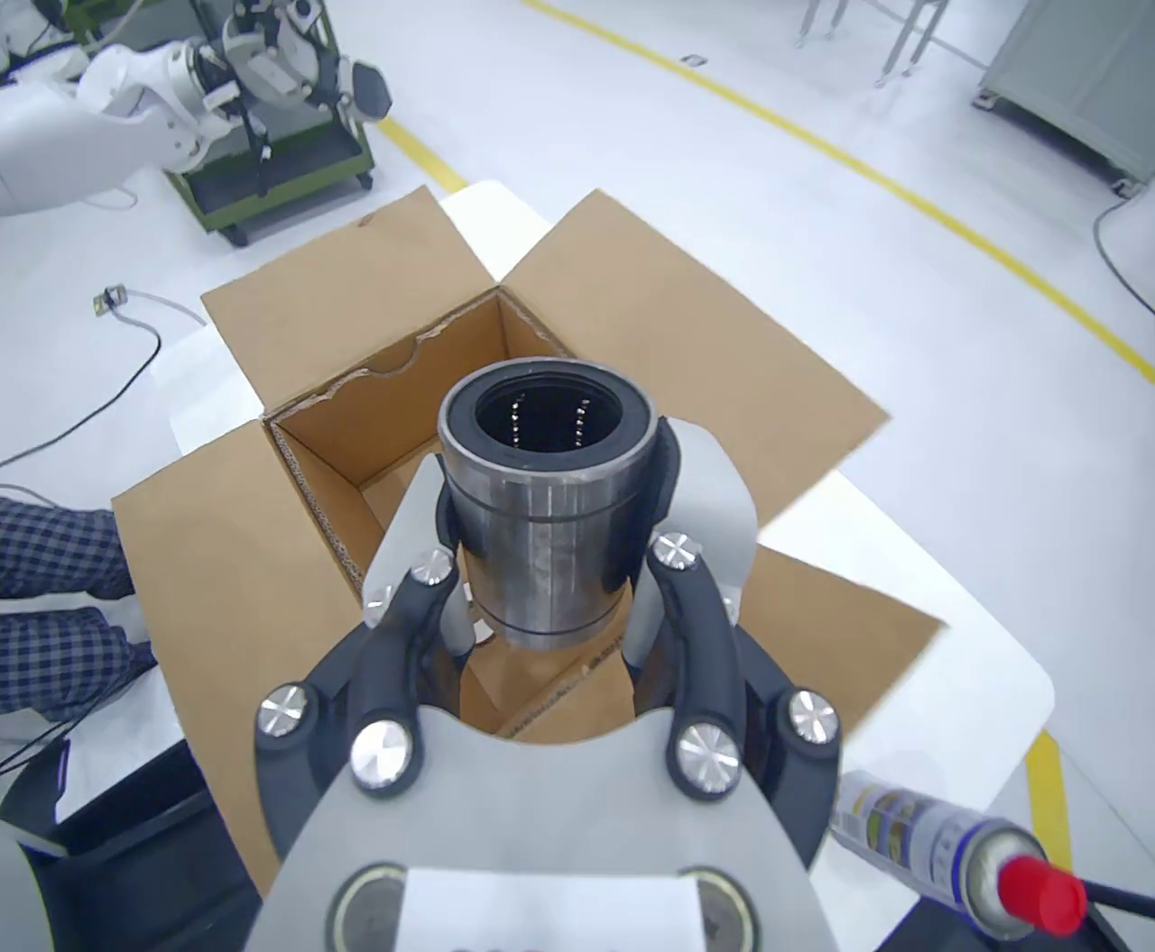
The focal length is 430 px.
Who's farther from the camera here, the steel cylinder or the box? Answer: the box
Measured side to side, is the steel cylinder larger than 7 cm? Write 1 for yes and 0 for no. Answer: 0
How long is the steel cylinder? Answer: 8 cm
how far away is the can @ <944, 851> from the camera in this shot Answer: 23 cm
